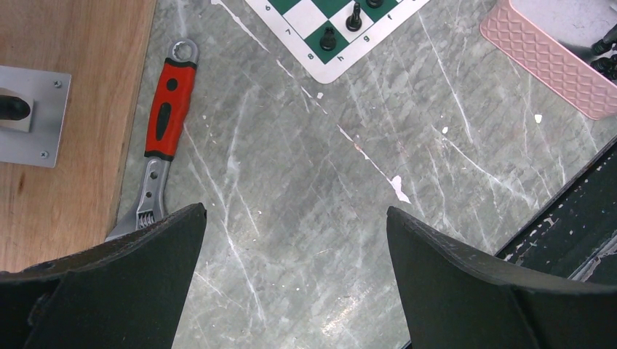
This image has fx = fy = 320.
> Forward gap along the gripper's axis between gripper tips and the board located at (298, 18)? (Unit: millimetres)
278
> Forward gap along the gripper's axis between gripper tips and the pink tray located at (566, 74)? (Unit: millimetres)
206
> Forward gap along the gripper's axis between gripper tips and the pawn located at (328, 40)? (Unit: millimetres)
254
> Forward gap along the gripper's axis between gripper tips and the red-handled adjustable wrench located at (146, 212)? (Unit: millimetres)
92
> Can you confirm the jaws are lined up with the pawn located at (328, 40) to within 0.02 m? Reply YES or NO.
NO
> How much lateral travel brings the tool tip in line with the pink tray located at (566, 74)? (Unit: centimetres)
right: 27.1
